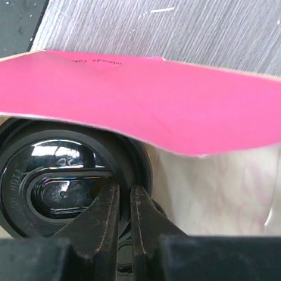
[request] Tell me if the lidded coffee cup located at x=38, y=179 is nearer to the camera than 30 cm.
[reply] Yes.
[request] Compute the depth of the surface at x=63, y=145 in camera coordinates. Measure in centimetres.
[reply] 14.0 cm.
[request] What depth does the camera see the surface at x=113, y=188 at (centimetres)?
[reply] 13.1 cm.
